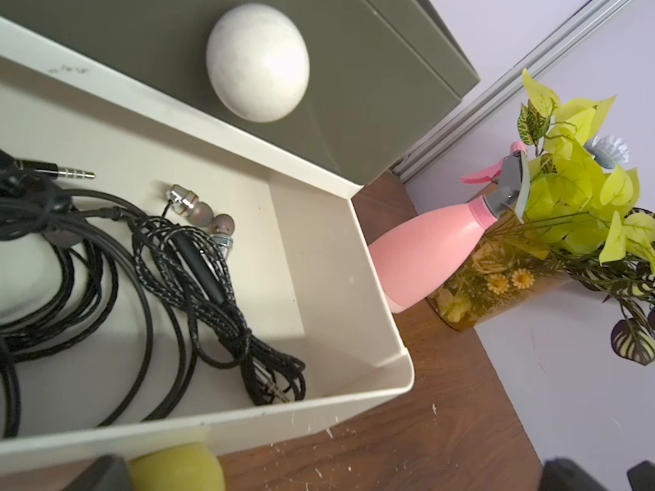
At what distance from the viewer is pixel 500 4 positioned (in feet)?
1.689

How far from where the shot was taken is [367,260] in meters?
0.199

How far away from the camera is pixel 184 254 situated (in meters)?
0.189

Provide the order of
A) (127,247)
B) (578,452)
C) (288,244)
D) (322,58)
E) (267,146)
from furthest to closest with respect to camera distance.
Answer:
(578,452) → (288,244) → (127,247) → (267,146) → (322,58)

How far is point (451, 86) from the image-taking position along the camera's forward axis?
0.162 m

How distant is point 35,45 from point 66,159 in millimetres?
78

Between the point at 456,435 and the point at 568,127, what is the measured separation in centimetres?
33.8

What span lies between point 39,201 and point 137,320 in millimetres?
60

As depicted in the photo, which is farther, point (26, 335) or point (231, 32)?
point (26, 335)

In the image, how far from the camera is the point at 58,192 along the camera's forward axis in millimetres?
157

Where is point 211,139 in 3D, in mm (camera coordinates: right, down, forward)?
(-42, -36, 147)

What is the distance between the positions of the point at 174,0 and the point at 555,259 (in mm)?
478

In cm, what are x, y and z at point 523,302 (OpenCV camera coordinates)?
(26.2, 7.1, 51.7)

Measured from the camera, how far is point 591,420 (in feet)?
1.726

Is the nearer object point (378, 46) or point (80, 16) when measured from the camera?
point (80, 16)

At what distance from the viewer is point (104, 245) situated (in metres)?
0.169

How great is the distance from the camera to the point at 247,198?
0.239 metres

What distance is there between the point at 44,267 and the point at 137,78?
85 mm

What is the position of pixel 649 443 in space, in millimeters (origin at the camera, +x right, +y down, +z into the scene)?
(411, 235, 486)

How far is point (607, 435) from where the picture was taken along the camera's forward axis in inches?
20.19

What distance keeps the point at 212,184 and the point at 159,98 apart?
0.322ft

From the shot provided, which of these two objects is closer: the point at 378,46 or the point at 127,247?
the point at 378,46

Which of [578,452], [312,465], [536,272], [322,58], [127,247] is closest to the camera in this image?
[322,58]
